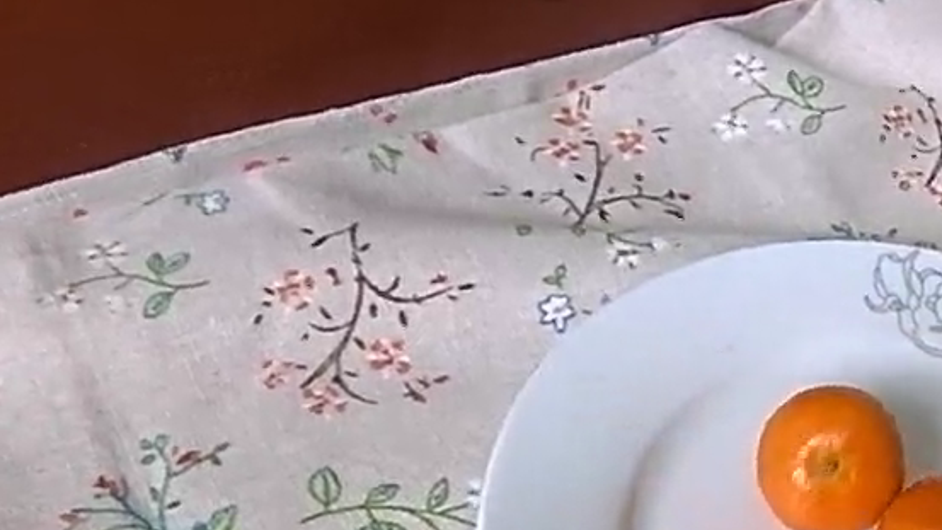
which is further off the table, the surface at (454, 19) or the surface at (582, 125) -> the surface at (454, 19)
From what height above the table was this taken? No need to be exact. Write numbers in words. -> twenty-three centimetres
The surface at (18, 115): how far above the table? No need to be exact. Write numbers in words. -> three centimetres
